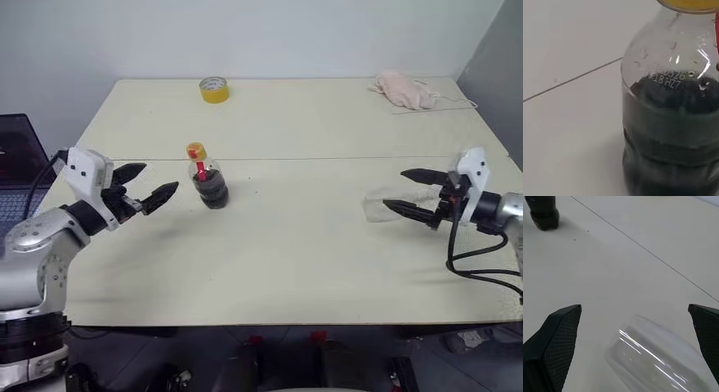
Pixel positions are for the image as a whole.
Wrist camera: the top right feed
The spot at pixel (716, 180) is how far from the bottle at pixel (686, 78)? Around 8.0 cm.
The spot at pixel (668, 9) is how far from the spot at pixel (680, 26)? Around 0.8 cm.
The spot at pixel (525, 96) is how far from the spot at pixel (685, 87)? Around 18.6 cm.
